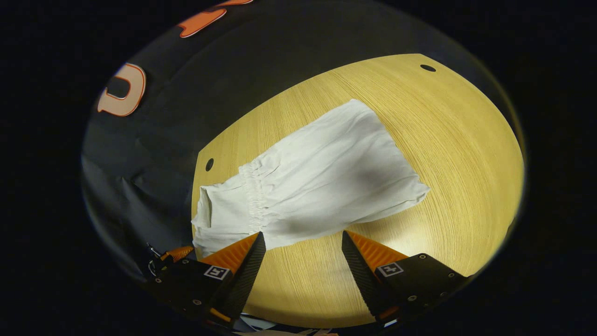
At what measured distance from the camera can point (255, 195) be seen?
25.8cm

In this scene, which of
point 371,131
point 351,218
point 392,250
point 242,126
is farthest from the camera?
point 242,126

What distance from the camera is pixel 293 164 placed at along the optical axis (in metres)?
0.259

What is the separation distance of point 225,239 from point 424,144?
47.4cm

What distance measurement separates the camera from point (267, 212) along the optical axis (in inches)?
9.39

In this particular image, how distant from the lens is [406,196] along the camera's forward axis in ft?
0.505

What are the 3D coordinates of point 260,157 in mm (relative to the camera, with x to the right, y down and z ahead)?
(-79, -31, 292)

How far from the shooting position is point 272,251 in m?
0.246

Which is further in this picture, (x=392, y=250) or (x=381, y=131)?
(x=381, y=131)

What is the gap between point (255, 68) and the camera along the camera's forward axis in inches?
11.75

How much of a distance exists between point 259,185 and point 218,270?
205 millimetres

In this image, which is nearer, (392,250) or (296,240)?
(392,250)

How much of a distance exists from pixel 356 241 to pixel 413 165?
0.543 ft

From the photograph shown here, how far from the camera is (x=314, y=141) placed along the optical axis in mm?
259

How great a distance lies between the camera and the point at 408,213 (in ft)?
0.547

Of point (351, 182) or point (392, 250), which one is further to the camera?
point (351, 182)

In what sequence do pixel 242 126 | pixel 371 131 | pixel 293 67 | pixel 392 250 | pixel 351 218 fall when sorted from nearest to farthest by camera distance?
pixel 392 250 → pixel 351 218 → pixel 371 131 → pixel 293 67 → pixel 242 126

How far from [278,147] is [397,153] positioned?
21.6 centimetres

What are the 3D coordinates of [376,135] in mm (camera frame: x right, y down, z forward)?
(120, -64, 206)

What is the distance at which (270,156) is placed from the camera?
0.946 ft

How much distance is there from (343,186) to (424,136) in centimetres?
18.1

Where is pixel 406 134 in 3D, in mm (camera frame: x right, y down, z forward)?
(186, -74, 205)

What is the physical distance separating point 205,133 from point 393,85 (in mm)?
636
